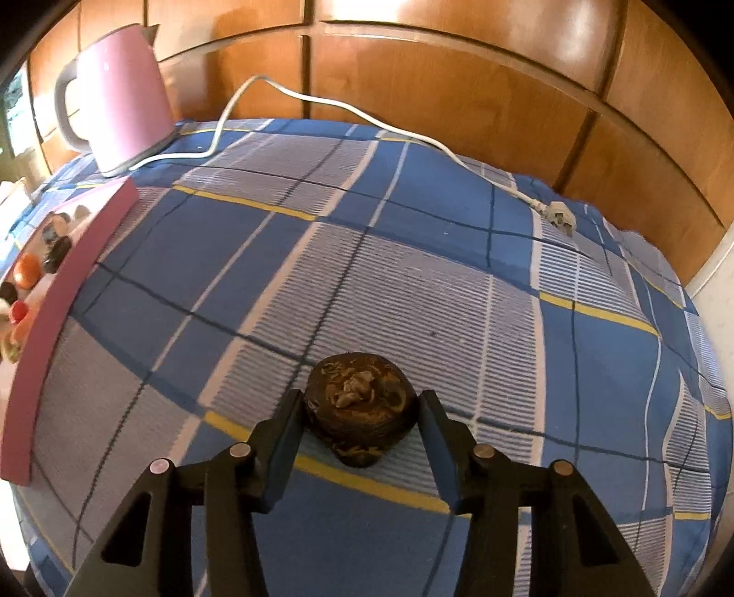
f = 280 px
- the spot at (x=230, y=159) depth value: 25.1 centimeters
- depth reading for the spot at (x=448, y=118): 28.3 centimeters
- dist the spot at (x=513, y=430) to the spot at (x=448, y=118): 35.7 centimeters
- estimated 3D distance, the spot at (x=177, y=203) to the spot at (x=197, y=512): 24.5 centimeters
